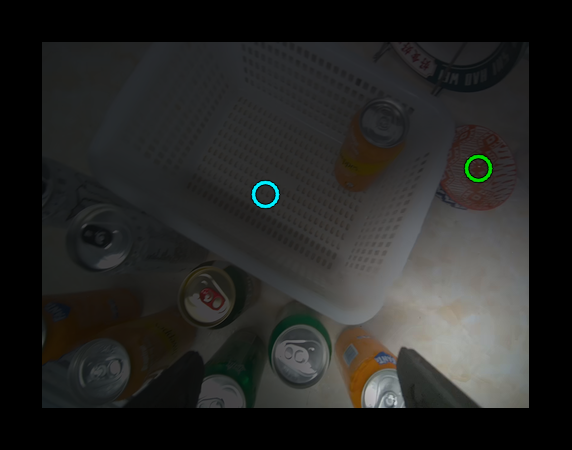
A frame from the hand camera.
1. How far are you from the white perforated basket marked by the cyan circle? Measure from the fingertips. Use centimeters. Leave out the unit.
25.7
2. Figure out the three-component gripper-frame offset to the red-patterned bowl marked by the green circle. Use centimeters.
right: 27.4, up: 3.1, forward: 26.9
